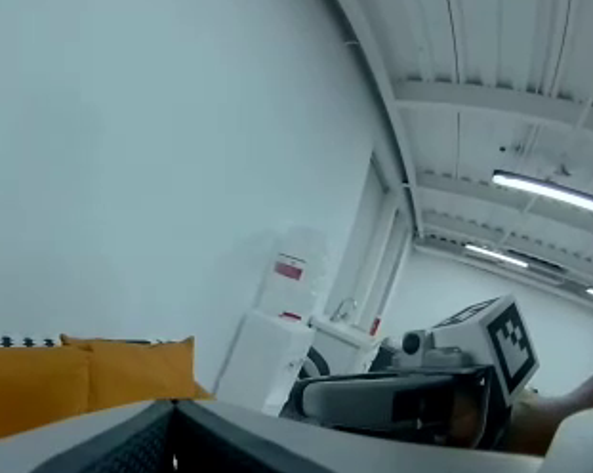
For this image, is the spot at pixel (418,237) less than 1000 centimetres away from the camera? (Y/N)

Y

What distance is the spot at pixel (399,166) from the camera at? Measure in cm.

392.2 centimetres

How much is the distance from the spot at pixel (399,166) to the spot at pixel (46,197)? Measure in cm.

397.4 centimetres

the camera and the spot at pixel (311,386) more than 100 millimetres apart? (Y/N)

Y

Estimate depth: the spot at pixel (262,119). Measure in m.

1.315 metres

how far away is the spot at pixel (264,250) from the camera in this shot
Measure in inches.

60.9 inches

